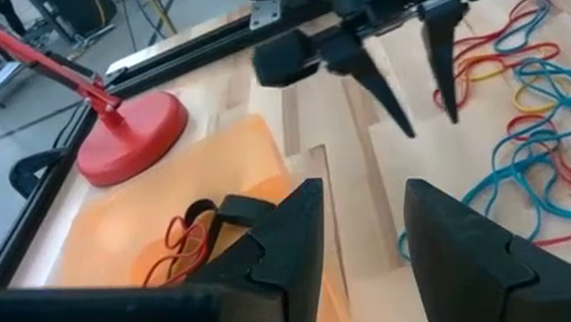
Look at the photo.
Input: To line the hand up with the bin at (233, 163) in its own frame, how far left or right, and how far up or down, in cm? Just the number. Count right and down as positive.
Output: (-10.5, 13.8)
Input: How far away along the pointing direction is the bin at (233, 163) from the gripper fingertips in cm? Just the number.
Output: 31.0
